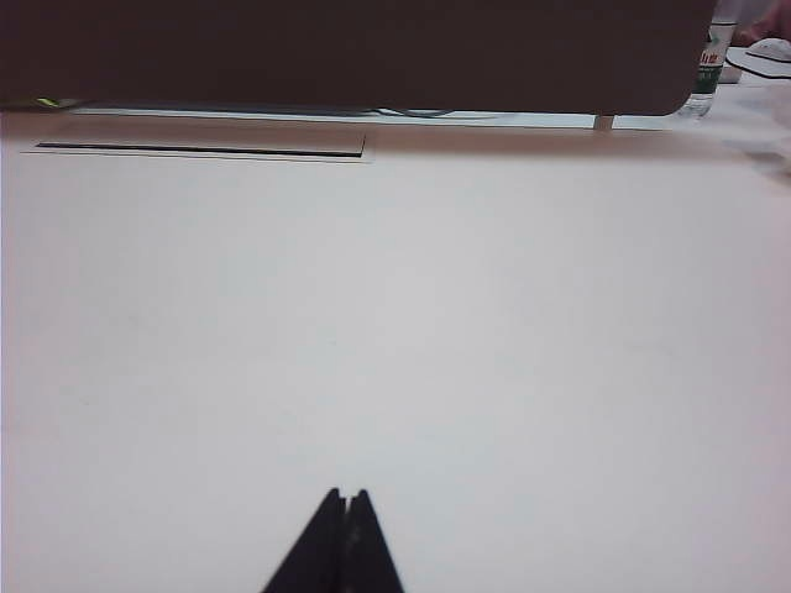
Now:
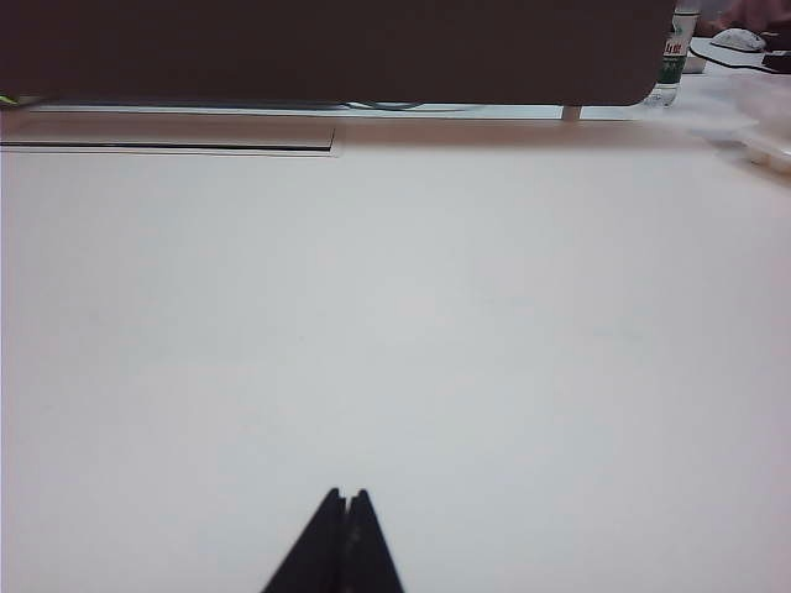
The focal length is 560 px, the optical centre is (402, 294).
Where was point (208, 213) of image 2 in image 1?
[239, 216]
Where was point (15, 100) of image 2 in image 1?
[56, 103]
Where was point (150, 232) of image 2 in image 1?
[182, 235]
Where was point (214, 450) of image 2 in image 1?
[240, 452]
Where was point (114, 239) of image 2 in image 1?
[147, 240]
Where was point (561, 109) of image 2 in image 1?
[593, 118]
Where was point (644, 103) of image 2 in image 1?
[678, 113]
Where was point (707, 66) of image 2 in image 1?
[743, 76]
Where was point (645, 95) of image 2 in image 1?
[680, 106]
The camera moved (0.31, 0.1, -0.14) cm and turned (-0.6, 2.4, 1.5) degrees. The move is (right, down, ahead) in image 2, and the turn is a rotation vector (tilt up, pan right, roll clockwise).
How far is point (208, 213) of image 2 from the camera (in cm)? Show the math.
Match in image 1: (239, 216)
Lens distortion: small
Without the rotation = (239, 216) rotated by (0.6, -2.4, -1.5) degrees = (211, 214)
Shift in x = 211 - 208 = 3 px, too small to triangulate
Depth: about 49.4 cm
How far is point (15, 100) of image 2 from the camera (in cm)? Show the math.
Match in image 1: (56, 103)
Lens distortion: small
Without the rotation = (56, 103) rotated by (0.6, -2.4, -1.5) degrees = (16, 101)
Shift in x = 16 - 15 = 1 px, too small to triangulate
Depth: about 73.7 cm
